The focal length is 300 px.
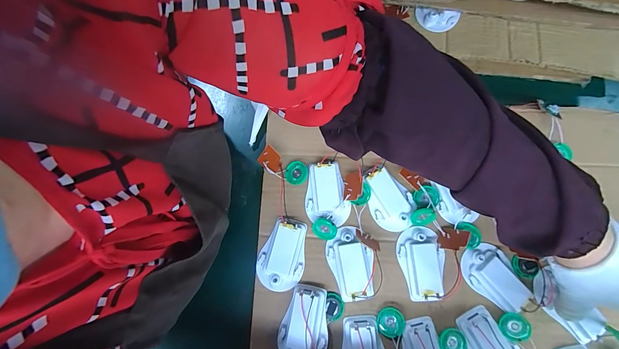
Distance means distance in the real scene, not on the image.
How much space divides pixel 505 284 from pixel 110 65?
395 millimetres

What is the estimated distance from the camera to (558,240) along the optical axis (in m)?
0.23

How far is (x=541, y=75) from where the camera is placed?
390 mm

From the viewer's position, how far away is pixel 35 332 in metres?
0.16

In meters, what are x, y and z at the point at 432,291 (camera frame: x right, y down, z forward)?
(0.131, 0.125, 0.317)

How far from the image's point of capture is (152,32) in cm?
15.1

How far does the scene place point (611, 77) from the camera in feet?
1.21

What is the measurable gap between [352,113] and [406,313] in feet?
0.80

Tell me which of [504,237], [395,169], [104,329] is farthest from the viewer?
[395,169]

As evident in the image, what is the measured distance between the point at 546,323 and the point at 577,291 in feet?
0.27

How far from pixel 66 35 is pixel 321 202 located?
268 millimetres

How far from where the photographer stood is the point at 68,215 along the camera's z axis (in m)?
0.16

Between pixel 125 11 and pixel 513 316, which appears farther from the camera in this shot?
pixel 513 316

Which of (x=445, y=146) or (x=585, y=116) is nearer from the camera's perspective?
(x=445, y=146)

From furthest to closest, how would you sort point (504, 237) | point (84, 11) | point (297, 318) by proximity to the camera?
1. point (297, 318)
2. point (504, 237)
3. point (84, 11)

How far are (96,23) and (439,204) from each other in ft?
1.14

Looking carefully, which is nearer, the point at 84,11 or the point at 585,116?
the point at 84,11

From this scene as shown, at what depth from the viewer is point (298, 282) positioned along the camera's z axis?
13.32 inches

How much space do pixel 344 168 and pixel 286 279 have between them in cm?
14.8

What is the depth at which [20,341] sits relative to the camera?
0.15 meters

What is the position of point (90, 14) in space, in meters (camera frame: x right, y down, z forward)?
(-0.095, -0.069, 0.129)

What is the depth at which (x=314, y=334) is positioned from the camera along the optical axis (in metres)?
0.31

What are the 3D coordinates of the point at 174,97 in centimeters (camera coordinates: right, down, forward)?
(-8.8, -5.0, 19.4)
